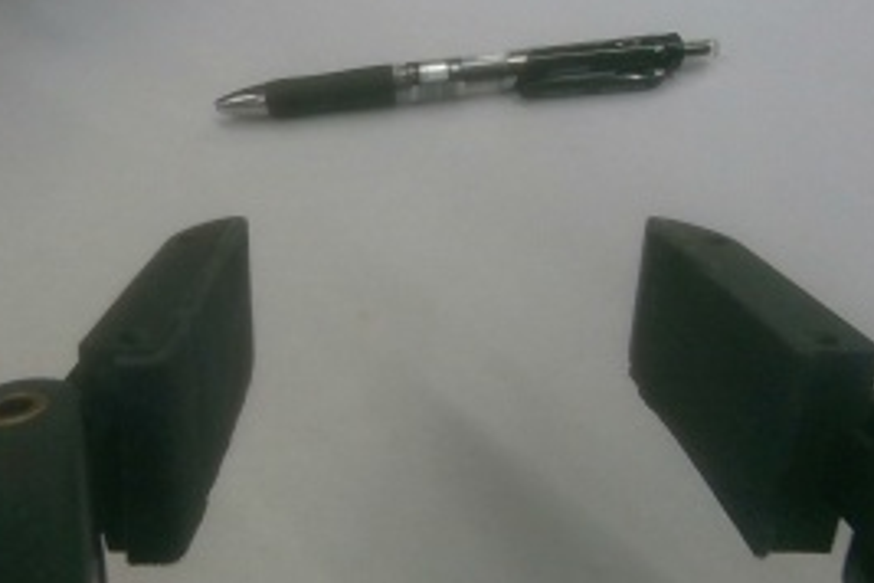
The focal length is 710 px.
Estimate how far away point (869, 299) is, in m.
0.16
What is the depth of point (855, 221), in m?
0.17
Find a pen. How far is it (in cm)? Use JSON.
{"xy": [466, 76], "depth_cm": 21.4}
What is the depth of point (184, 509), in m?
0.07
